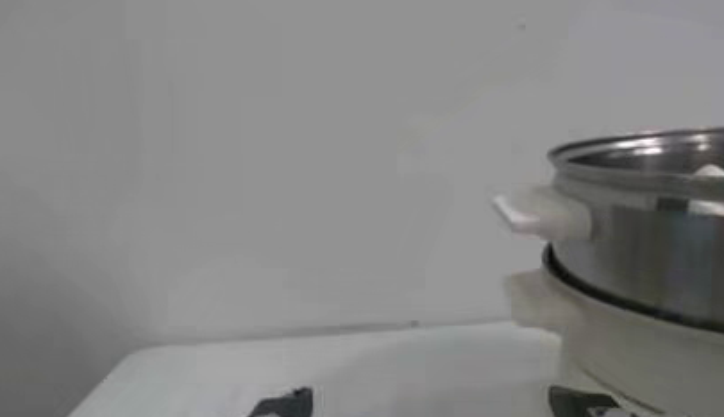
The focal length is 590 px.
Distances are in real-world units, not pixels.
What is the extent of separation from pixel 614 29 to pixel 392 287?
0.362 m

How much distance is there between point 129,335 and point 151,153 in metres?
0.213

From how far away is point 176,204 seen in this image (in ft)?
2.141

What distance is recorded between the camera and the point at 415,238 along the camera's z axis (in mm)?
657

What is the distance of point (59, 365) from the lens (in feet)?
2.269

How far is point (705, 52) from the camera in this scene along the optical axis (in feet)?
2.006

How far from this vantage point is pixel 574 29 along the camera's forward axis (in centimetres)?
61.0

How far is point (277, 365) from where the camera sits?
23.76 inches

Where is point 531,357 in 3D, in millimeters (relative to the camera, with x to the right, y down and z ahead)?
(171, 149, 570)

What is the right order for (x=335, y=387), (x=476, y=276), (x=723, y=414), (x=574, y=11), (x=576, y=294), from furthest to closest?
1. (x=476, y=276)
2. (x=574, y=11)
3. (x=335, y=387)
4. (x=576, y=294)
5. (x=723, y=414)

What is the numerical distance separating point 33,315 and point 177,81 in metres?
0.316

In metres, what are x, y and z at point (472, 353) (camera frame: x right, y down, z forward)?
(0.115, 0.150, 0.592)

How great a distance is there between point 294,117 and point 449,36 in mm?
181

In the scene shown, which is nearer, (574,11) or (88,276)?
(574,11)

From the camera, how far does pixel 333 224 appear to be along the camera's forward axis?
65.5cm

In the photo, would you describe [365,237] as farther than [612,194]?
Yes

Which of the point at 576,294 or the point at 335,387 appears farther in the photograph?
the point at 335,387

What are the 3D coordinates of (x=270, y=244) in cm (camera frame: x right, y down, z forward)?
(-10.0, 4.1, 66.0)

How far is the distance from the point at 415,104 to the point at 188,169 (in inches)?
9.87

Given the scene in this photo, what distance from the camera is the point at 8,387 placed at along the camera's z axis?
69.7cm

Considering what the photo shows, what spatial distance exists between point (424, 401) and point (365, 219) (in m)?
0.223

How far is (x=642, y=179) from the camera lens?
0.276m

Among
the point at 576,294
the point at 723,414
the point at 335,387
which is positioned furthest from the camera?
the point at 335,387
